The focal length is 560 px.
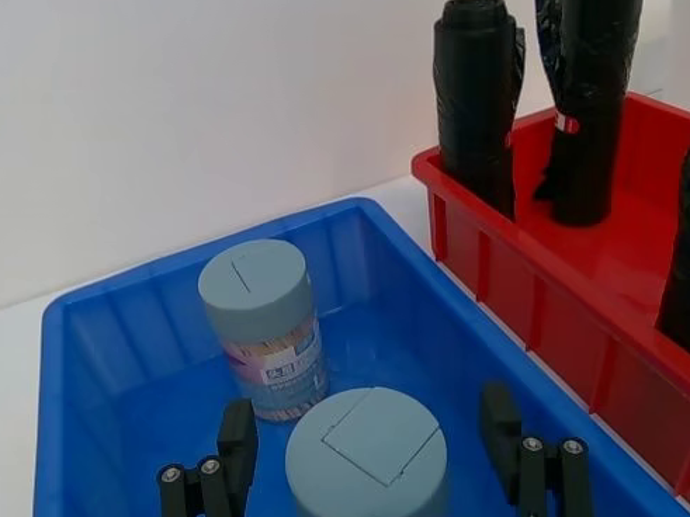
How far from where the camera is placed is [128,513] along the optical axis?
237 millimetres

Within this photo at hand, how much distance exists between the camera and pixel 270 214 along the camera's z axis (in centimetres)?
42.2

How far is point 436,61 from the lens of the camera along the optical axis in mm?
282

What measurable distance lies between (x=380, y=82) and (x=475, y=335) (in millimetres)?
247

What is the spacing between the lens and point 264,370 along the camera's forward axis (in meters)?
0.236

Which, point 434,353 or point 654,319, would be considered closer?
point 434,353

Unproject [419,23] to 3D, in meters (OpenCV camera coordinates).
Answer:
(0.055, -0.173, 0.396)

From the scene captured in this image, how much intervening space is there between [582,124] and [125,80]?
11.05 inches

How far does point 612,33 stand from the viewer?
296 millimetres

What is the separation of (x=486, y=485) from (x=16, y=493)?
0.717 feet

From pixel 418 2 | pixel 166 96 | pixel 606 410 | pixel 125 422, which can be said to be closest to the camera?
pixel 606 410

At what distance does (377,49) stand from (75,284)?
27.1 cm

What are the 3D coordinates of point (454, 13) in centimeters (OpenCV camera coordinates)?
(5.3, -11.9, 26.3)

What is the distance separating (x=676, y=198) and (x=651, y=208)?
0.019 m

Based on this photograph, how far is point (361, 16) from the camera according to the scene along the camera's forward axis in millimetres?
377

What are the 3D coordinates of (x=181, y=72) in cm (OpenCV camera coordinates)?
(-10.4, -11.9, 34.6)

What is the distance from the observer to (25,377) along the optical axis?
321 mm

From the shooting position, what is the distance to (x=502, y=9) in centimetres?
26.3

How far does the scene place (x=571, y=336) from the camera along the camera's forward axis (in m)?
0.258

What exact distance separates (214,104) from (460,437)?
256mm

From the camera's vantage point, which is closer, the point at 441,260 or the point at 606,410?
the point at 606,410

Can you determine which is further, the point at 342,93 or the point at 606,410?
the point at 342,93

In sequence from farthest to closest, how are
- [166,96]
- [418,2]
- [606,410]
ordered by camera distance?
1. [418,2]
2. [166,96]
3. [606,410]
